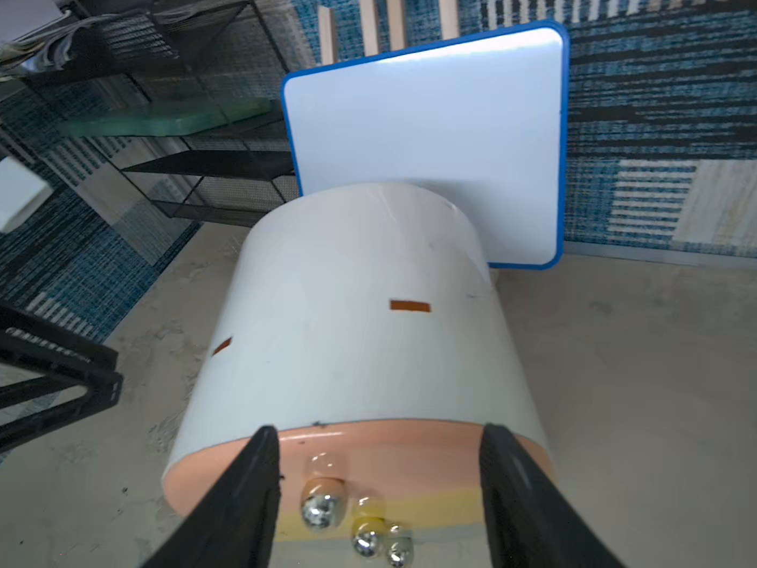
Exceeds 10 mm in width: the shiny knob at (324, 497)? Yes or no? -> yes
